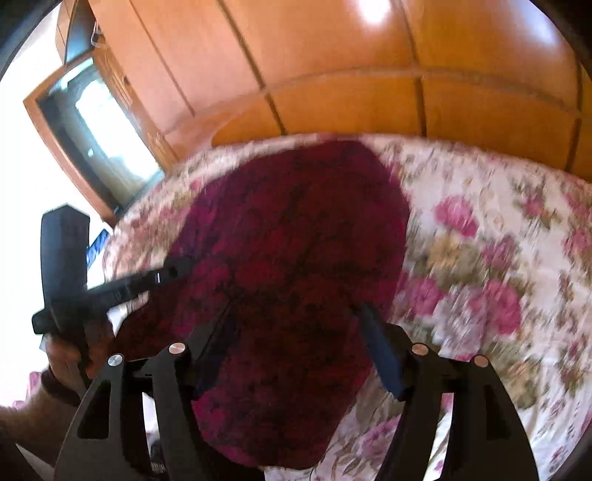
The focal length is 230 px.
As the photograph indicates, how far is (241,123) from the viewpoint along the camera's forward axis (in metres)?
0.631

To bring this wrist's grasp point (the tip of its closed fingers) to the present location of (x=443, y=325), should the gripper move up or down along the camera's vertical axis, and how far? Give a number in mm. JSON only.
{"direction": "down", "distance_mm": 24}

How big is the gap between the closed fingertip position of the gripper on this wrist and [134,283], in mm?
146

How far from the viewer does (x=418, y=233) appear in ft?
0.679

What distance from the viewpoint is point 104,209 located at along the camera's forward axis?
5.216 feet

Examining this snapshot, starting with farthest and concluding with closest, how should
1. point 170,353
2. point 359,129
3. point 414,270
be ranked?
point 359,129 > point 414,270 > point 170,353

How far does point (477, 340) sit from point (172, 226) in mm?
495

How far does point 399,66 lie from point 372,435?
524 millimetres

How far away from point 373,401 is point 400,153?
12.32 inches

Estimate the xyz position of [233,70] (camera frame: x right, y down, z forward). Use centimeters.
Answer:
(-17.2, -48.9, 46.9)

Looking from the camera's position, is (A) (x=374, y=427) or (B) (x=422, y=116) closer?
(A) (x=374, y=427)

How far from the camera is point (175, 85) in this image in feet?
1.937

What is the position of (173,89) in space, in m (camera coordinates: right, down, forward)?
(-0.463, -0.602, 0.612)

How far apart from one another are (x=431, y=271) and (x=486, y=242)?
0.074 metres

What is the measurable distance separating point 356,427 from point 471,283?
0.151 metres

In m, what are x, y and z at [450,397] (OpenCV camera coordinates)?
(0.110, 0.106, 0.106)

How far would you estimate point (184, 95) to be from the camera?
622mm

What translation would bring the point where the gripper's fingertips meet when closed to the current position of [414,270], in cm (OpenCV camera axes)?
(10.6, -1.6, 5.6)

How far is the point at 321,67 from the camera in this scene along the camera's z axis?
37.4 centimetres

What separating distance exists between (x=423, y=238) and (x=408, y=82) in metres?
0.339

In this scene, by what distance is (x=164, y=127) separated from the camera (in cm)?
84.9

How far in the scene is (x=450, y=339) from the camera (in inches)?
5.33

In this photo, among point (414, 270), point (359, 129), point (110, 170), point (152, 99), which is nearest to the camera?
point (414, 270)

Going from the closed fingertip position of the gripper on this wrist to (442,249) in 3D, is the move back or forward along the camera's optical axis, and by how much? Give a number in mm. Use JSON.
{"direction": "forward", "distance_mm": 56}

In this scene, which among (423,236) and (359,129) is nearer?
(423,236)

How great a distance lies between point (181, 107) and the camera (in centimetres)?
68.9

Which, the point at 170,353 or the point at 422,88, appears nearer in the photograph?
the point at 170,353
